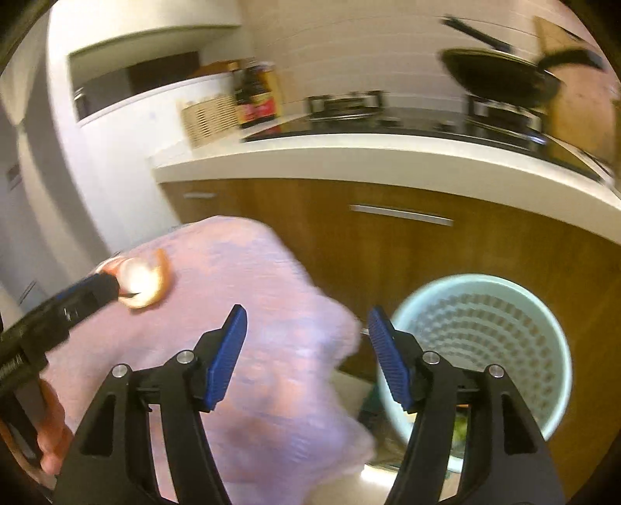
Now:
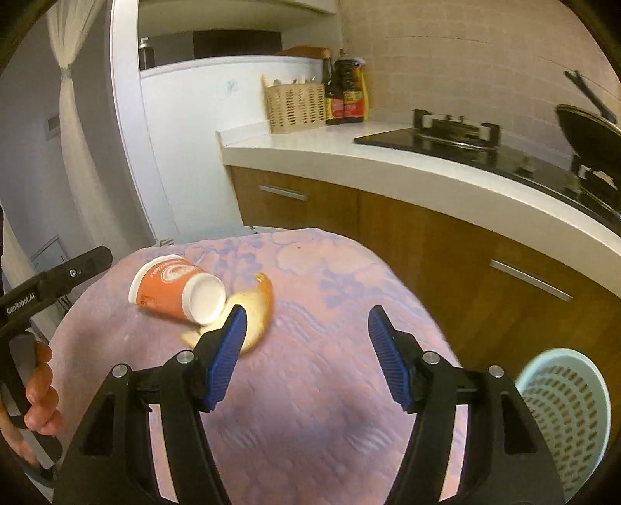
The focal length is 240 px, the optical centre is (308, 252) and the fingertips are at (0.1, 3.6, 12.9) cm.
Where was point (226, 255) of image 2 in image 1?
[153, 251]
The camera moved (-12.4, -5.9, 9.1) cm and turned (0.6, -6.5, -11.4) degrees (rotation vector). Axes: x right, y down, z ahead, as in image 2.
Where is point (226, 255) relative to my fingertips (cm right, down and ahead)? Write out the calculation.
In image 1: (153, 251)
Lens distortion: too large to triangulate
Depth by eye ≈ 33.2 cm
Right of the camera ≈ -11.9 cm
Down from the camera ≈ 0.5 cm
Offset = (right, down, depth) - fingertips = (-11.9, 0.5, 33.2) - (0.1, 3.6, 12.9) = (-12.0, -3.1, 20.3) cm
Is that point where the fingertips would close? no
